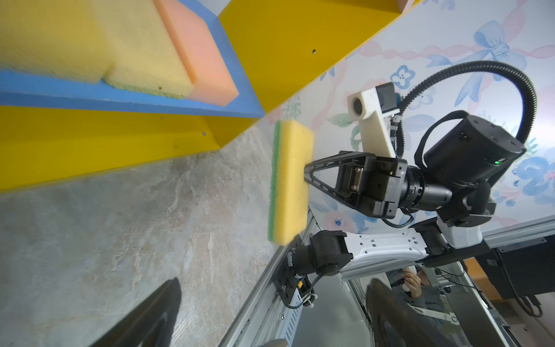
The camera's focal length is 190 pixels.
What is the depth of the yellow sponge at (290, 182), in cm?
17.6
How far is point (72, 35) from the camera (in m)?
0.109
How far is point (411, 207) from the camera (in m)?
0.262
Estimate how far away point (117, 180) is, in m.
0.255
